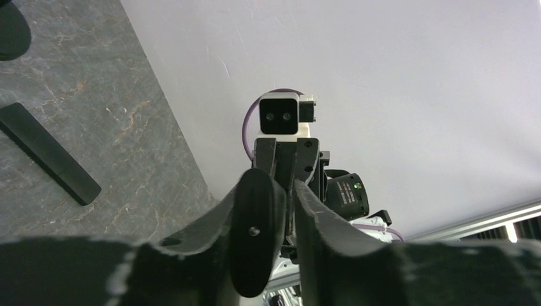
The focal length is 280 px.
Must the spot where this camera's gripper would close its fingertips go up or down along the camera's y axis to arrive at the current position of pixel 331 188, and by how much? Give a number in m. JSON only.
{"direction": "down", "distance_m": 0.023}

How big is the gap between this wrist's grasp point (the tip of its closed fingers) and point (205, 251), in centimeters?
8.7

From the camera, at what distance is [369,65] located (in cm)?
71.4

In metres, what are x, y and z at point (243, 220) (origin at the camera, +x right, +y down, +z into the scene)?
(-0.011, 0.023, 0.095)

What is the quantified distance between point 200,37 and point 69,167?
51.0 centimetres

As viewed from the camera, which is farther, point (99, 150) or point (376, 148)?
point (376, 148)

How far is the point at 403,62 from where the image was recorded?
0.703 metres

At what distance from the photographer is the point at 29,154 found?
0.335m

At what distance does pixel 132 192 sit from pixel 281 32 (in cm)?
52.8

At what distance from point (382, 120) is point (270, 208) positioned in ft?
2.353

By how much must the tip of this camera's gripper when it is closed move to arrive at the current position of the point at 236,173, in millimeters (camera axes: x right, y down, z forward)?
(-112, 40, 671)

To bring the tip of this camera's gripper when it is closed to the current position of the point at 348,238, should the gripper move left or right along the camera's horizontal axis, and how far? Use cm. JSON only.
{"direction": "right", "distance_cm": 2.3}

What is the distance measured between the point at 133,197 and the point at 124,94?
0.224 m

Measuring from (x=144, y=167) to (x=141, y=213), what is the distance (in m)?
0.095

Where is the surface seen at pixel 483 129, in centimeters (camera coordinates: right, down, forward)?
(55.2, -6.3, 71.7)

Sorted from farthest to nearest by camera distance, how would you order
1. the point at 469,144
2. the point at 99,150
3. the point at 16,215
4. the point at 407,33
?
the point at 469,144 → the point at 407,33 → the point at 99,150 → the point at 16,215

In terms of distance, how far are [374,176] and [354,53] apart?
34.2 cm

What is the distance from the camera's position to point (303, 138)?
272 millimetres

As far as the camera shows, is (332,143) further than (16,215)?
Yes

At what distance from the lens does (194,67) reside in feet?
2.508

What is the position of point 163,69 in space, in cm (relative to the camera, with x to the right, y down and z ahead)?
(-31.2, -23.5, 76.9)

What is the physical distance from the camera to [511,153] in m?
0.724

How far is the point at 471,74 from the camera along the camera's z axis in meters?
0.691

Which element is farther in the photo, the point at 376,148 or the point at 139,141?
the point at 376,148

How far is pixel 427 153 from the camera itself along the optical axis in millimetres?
749

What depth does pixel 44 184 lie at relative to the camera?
0.341 meters

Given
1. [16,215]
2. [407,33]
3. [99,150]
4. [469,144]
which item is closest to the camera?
[16,215]
